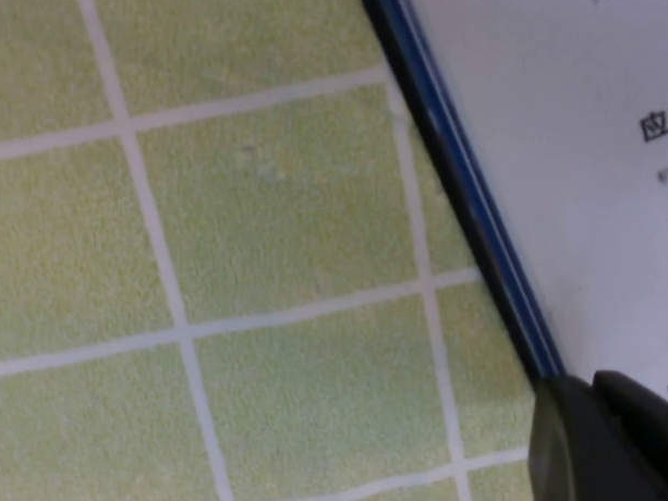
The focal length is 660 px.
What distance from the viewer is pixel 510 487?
0.156 m

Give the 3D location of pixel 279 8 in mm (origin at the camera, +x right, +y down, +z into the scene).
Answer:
(-11, -49, 134)

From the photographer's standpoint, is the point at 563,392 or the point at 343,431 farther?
the point at 343,431

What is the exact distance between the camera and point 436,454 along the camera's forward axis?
0.506 ft

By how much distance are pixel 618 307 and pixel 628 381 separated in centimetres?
4.4

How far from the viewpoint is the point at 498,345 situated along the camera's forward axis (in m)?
0.150

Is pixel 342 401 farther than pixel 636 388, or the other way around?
pixel 342 401

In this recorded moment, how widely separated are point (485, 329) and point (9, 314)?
10.5cm

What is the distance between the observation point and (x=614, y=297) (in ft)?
0.484

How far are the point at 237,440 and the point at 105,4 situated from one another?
98mm

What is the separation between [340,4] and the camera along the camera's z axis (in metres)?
0.135

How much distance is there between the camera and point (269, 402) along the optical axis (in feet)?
0.493

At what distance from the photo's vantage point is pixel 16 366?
0.479 feet

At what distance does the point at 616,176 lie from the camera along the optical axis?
0.143 metres

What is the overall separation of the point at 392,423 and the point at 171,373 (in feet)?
0.170

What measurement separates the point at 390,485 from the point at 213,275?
0.213ft

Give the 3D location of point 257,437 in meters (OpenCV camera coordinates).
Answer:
(-0.018, 0.043, 0.152)

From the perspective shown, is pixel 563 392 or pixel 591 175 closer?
pixel 563 392

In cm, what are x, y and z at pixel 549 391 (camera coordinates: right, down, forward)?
(3.5, 2.3, 10.6)

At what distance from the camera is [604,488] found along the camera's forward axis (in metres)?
0.076

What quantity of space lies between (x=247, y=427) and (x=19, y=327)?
0.180 ft
